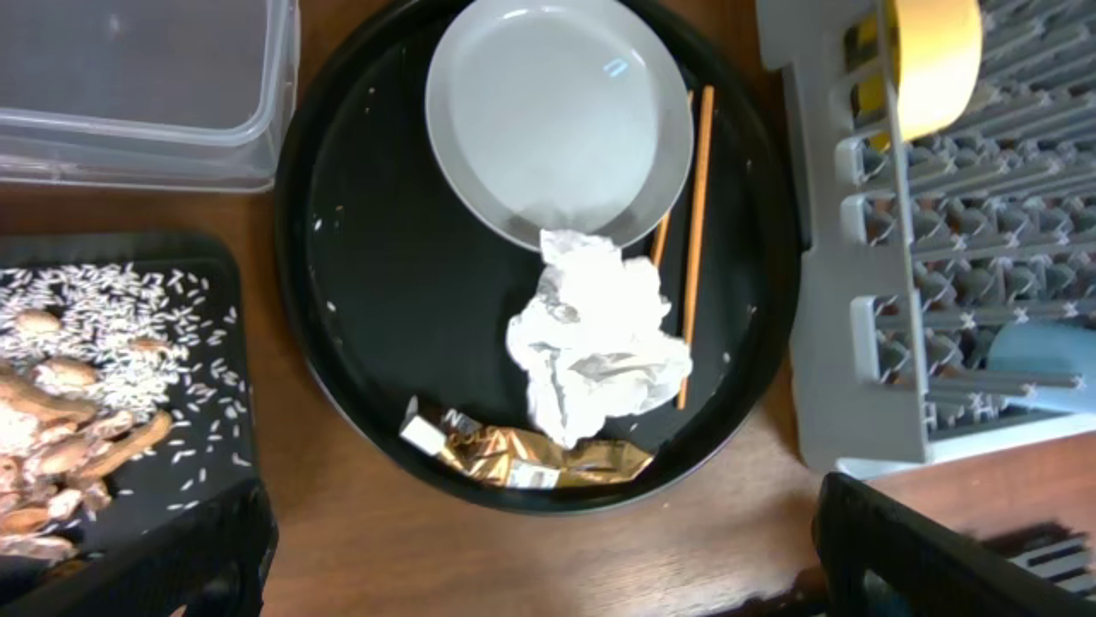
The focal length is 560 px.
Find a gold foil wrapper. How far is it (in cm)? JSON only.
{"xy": [507, 456], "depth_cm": 34.4}
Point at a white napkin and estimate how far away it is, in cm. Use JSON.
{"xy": [607, 367], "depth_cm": 36.4}
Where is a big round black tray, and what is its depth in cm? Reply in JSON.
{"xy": [408, 285], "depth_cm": 35.3}
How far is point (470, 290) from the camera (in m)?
0.36
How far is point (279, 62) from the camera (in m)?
0.25
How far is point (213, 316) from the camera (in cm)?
31.5
